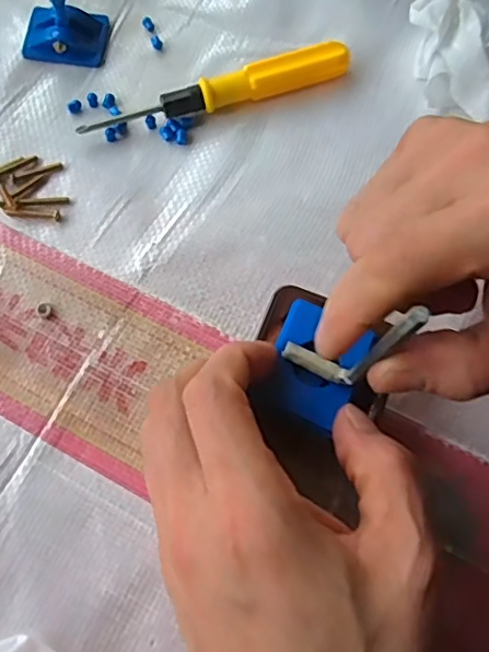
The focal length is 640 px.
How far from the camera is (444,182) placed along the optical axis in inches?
7.94

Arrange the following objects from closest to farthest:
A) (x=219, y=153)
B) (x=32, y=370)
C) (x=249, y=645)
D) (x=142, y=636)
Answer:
(x=249, y=645)
(x=142, y=636)
(x=32, y=370)
(x=219, y=153)

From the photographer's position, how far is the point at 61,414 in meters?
0.277

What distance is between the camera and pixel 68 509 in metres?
0.267

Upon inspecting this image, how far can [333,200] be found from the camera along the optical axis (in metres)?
0.304

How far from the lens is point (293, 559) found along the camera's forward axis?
0.199 metres

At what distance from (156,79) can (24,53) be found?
0.077 m

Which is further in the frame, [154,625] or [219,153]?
[219,153]

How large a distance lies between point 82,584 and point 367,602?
0.361ft

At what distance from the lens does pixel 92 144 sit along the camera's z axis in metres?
0.314

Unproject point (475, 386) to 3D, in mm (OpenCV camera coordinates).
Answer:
(71, 17, 213)

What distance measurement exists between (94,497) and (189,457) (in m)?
0.069

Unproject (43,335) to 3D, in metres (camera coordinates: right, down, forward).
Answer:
(-0.090, 0.004, 0.285)

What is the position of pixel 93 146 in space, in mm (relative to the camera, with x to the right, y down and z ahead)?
(-78, -93, 315)

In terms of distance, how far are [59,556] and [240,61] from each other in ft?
0.819

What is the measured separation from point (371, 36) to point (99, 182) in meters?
0.171

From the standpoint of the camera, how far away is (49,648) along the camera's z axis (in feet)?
0.813

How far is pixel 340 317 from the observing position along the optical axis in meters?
0.209

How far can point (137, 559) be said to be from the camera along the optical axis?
26.3 centimetres

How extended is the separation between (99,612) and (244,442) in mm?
97

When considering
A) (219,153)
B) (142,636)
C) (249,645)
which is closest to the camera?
(249,645)

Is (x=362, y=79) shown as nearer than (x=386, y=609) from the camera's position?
No

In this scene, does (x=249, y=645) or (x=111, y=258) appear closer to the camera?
(x=249, y=645)
